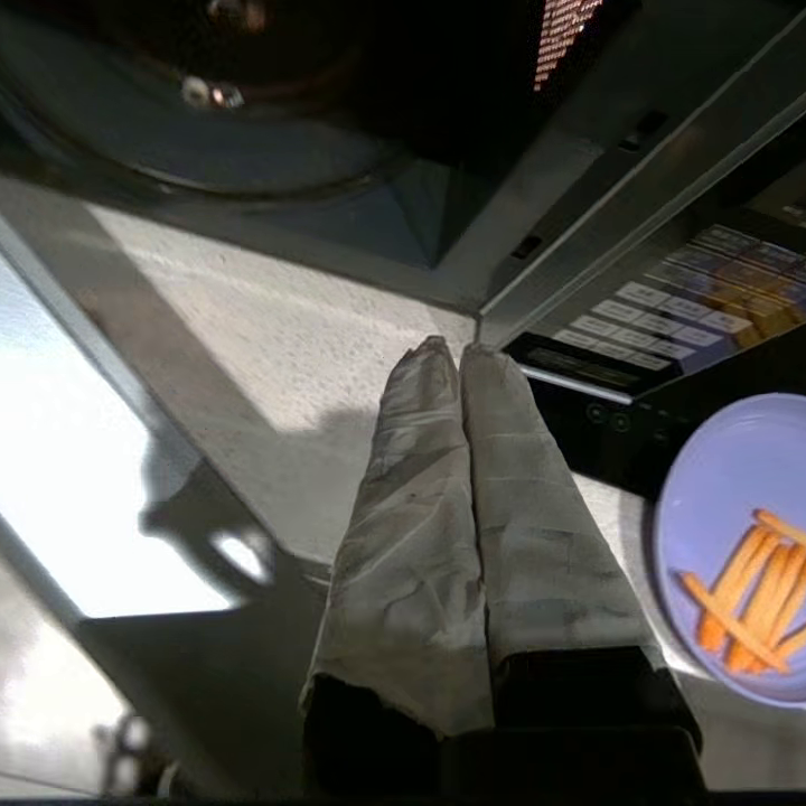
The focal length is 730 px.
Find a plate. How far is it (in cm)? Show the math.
Pixel: (765, 457)
Edge pixels: (781, 394), (781, 704)
Size in the image = 704 - 394 = 310 px
True size ~ 19.8 cm
Distance = focal length * true size / size in the image = 730 * 19.8 / 310 = 46.6 cm
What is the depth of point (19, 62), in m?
0.363
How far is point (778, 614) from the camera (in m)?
0.474
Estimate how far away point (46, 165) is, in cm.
38.9
